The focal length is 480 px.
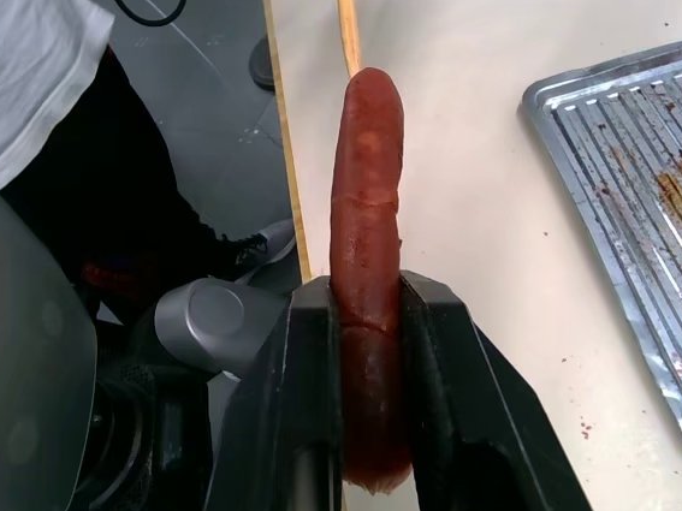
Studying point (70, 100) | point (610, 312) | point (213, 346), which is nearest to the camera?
point (610, 312)

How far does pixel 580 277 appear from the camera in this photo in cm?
24.1

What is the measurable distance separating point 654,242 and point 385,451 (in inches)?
8.72

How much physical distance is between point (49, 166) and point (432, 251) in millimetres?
493

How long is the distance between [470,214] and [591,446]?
13.4 centimetres

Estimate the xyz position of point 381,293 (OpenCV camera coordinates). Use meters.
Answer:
(0.007, 0.007, 0.085)

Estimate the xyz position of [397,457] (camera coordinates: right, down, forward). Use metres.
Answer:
(0.009, 0.032, 0.076)

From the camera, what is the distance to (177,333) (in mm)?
421

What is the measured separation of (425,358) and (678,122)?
27.4 cm

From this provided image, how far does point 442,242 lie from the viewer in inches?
10.96

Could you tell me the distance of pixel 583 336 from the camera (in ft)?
0.747

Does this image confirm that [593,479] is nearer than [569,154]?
Yes

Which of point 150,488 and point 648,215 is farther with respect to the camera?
point 150,488

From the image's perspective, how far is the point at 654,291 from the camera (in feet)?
0.735

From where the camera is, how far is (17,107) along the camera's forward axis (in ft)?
1.622

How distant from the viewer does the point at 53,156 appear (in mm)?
554

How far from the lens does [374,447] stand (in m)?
0.076

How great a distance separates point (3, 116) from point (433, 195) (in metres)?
0.460

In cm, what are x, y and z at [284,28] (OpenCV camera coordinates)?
(-5.3, -21.2, 44.0)

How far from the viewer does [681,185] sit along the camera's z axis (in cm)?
24.3

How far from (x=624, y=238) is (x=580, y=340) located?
5.8 centimetres

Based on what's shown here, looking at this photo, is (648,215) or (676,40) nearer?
(648,215)

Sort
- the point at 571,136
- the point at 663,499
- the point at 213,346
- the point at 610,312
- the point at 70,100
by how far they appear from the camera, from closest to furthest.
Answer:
the point at 663,499 < the point at 610,312 < the point at 571,136 < the point at 213,346 < the point at 70,100
